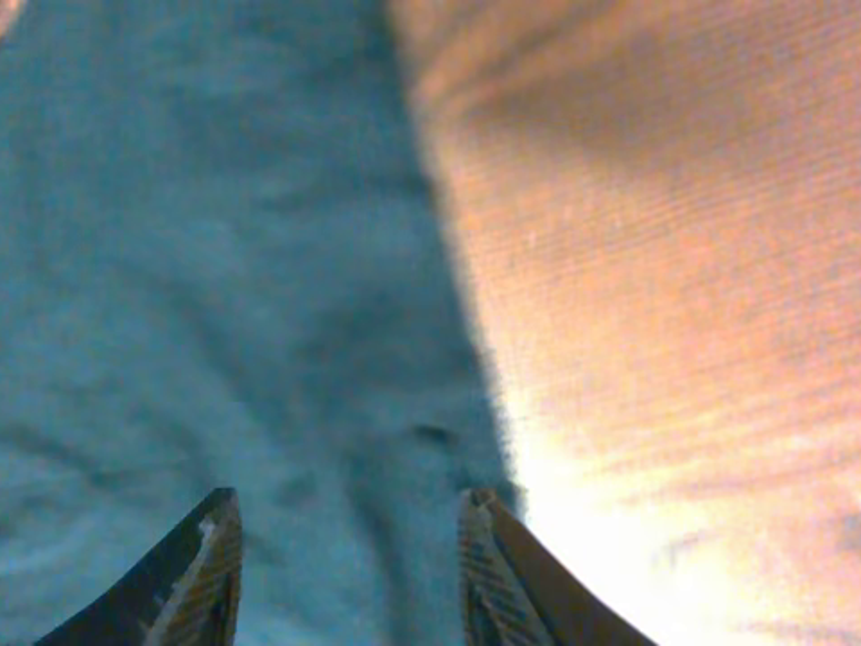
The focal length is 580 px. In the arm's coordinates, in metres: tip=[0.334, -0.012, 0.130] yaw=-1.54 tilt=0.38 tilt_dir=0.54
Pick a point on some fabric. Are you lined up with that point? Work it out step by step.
Fabric: pixel (121, 307)
Spot straight below the gripper: (417, 376)
Error right in the image ≈ -0.126 m
Error up in the image ≈ 0.025 m
Image right, in the arm's axes = (cos(yaw), sin(yaw)) = (cos(-1.54), sin(-1.54)) = (0.031, -1.000)
Image up, in the arm's axes = (-sin(yaw), cos(yaw)) = (1.000, 0.031)
Move = error right × image right + error up × image up = -0.126 × (0.031, -1.000) + 0.025 × (1.000, 0.031) = (0.021, 0.127) m
Goal = tip + move = (0.334, -0.012) + (0.021, 0.127) = (0.355, 0.115) m
Distance to move = √(0.021² + 0.127²) = 0.129 m
Lined up (within 0.02 m)? 0.129 ≥ 0.02, so no
